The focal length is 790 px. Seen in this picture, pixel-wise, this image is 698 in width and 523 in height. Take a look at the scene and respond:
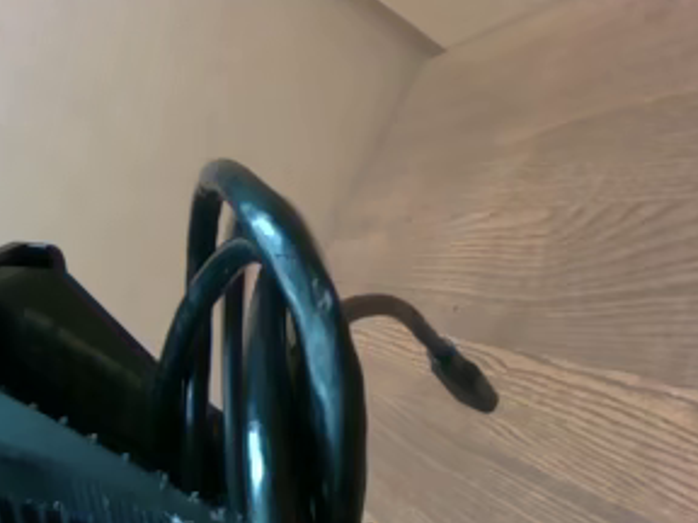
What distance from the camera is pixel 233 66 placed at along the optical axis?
102.2cm

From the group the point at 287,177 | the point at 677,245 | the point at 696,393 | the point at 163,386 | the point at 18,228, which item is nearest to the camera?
the point at 163,386

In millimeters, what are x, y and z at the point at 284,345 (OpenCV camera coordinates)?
(-8, 10, 92)

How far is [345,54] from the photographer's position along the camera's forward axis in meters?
1.08

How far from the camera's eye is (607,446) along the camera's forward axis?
17.91 inches

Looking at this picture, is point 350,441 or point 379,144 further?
point 379,144

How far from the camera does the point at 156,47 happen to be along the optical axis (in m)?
0.99

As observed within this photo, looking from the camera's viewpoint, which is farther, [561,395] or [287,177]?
[287,177]

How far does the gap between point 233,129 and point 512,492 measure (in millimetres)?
666

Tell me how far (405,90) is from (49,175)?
19.26 inches

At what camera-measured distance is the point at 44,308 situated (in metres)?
0.16

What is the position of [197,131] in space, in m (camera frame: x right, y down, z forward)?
(-0.195, -0.166, 1.012)

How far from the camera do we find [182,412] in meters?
0.14

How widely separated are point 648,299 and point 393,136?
61.6 centimetres

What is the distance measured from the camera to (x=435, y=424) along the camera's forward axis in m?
0.62

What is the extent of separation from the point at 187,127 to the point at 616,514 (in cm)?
74.8

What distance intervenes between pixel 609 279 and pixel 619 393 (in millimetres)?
90

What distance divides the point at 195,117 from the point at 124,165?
0.11 metres

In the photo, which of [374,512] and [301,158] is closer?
[374,512]

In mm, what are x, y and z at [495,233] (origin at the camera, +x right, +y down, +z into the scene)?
(127, -24, 692)

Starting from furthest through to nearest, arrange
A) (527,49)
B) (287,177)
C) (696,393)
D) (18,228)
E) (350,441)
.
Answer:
(287,177) > (18,228) > (527,49) > (696,393) > (350,441)

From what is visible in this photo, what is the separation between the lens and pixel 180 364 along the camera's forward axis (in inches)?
5.47

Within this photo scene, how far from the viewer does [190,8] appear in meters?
1.00
